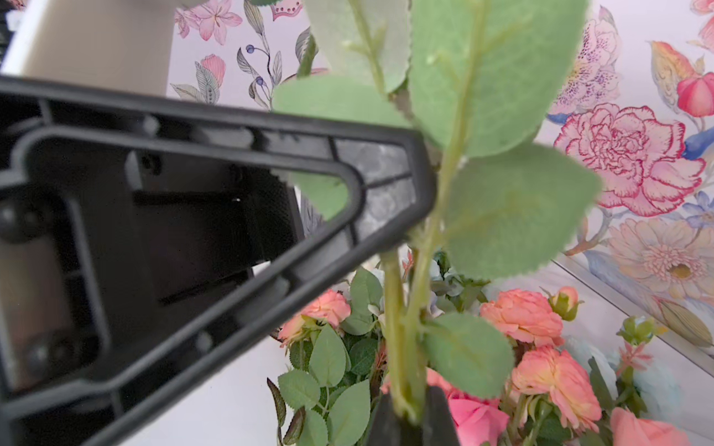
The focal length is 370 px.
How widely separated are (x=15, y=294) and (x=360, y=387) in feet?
1.00

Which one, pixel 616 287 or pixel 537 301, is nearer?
pixel 537 301

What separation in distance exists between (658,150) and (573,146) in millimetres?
96

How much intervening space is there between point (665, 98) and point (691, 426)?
0.31 metres

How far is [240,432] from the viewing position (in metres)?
0.40

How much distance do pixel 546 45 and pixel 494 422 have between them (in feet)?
0.97

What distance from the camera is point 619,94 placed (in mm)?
366

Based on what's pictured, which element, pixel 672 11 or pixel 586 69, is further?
pixel 586 69

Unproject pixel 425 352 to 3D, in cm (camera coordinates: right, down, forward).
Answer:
(1.6, 2.7, 8.3)

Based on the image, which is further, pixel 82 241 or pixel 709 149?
pixel 709 149

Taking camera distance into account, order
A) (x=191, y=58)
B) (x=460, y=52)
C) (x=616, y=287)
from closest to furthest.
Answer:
(x=460, y=52) < (x=616, y=287) < (x=191, y=58)

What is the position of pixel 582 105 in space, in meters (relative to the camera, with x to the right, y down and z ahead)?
(0.269, -0.130, 0.406)

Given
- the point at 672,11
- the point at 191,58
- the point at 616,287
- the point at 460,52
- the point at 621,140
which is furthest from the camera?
the point at 191,58

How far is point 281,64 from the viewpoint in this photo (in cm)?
60.3

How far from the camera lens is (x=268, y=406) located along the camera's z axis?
1.343 ft

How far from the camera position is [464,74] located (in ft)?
0.21

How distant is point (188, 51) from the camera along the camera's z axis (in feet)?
1.73

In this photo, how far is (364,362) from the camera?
387 millimetres

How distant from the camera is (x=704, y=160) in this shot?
326mm

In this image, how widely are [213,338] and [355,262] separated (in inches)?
1.07

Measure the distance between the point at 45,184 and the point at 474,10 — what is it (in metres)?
0.08

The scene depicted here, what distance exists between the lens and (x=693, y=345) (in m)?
0.41

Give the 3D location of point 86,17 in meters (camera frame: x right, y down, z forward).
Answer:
(-0.069, -0.049, 0.103)
